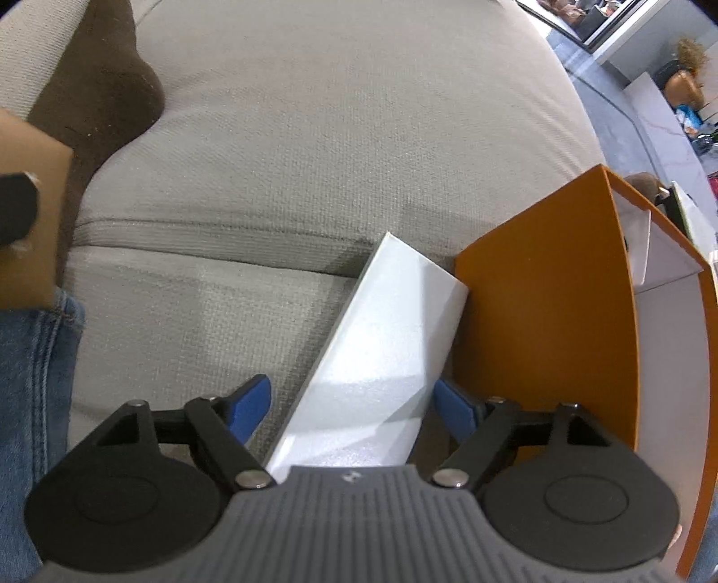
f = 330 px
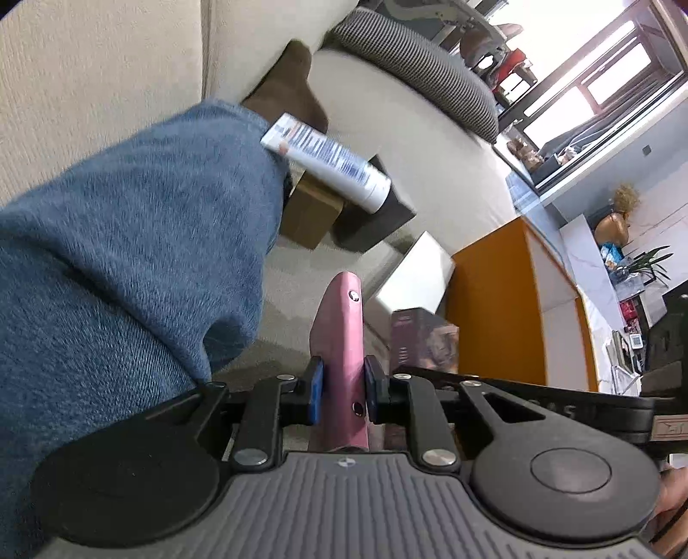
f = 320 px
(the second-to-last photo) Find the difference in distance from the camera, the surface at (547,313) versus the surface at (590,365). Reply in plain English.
The extra depth of the surface at (547,313) over the surface at (590,365) is 27 mm.

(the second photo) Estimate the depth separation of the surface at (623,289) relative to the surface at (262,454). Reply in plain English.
From the viewpoint, the surface at (623,289) is farther than the surface at (262,454) by approximately 2074 mm.

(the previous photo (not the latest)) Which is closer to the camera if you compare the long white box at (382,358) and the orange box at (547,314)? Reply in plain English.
Between the long white box at (382,358) and the orange box at (547,314), the lens is nearest to the orange box.

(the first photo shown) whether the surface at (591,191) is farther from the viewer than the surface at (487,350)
No.

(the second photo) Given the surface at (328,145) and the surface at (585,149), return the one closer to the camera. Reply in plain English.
When the surface at (328,145) and the surface at (585,149) are compared by distance to the camera, the closer is the surface at (328,145).

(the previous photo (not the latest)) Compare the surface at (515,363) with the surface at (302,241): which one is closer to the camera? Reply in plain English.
In the depth comparison of the surface at (515,363) and the surface at (302,241), the closer one is the surface at (515,363).

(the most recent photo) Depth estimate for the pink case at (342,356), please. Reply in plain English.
The range from the camera to the pink case at (342,356) is 139 mm.

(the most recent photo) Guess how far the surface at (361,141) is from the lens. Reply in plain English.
Looking through the camera, the surface at (361,141) is about 431 mm away.

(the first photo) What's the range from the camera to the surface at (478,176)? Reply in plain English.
The surface at (478,176) lies at roughly 251 mm from the camera.

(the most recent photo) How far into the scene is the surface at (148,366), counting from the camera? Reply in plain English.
The distance from the camera to the surface at (148,366) is 93 mm.

